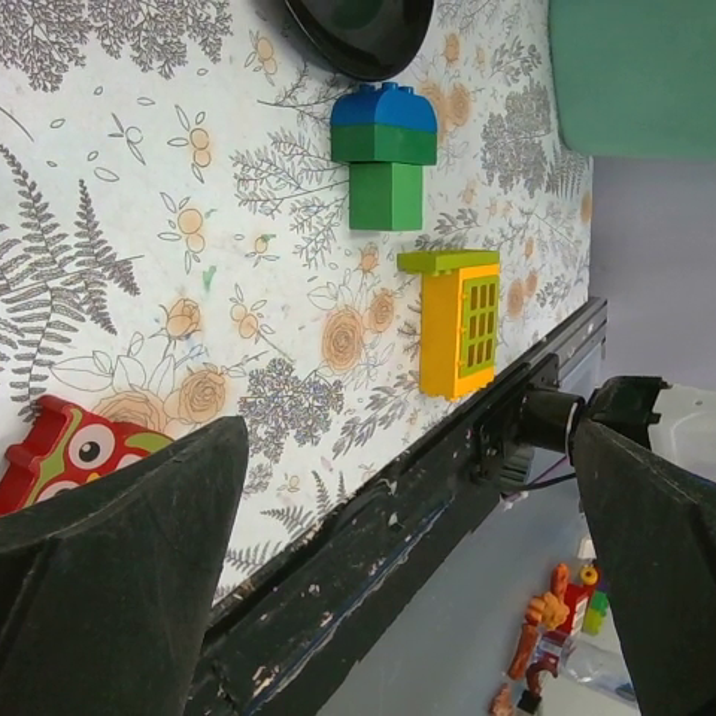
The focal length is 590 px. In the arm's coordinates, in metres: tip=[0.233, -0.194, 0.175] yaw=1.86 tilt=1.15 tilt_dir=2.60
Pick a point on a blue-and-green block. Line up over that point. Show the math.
Blue-and-green block: at (384, 187)
Spot straight below the gripper: (77, 364)
Error right in the image ≈ 0.166 m
Error up in the image ≈ 0.076 m
Image right, in the arm's axes = (cos(yaw), sin(yaw)) = (cos(1.86), sin(1.86)) = (-0.285, 0.958)
Image up, in the arm's axes = (-sin(yaw), cos(yaw)) = (-0.958, -0.285)
Move = error right × image right + error up × image up = 0.166 × (-0.285, 0.958) + 0.076 × (-0.958, -0.285) = (-0.120, 0.137) m
New position = tip + move = (0.233, -0.194) + (-0.120, 0.137) = (0.113, -0.057) m
Length of the move = √((-0.120)² + 0.137²) = 0.182 m
Lined up to begin with (within 0.02 m)? 0.182 ≥ 0.02, so no
